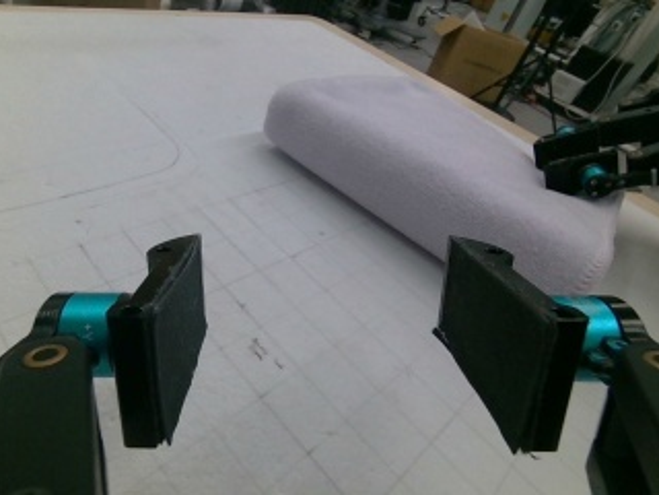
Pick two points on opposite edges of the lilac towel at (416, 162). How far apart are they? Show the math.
True span: about 18.5 cm
Edges: (283, 87), (606, 270)
Span in the image = sqrt((606 - 283)^2 + (270 - 87)^2) = 371 px
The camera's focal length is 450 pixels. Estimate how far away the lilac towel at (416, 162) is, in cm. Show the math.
Depth = focal length * true span / span in the image = 450 * 18.5 / 371 = 22.4 cm
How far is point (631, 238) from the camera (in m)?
0.33
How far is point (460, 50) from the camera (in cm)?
249.9
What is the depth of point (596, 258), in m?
0.20
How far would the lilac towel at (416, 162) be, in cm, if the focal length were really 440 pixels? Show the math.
Depth = focal length * true span / span in the image = 440 * 18.5 / 371 = 21.9 cm
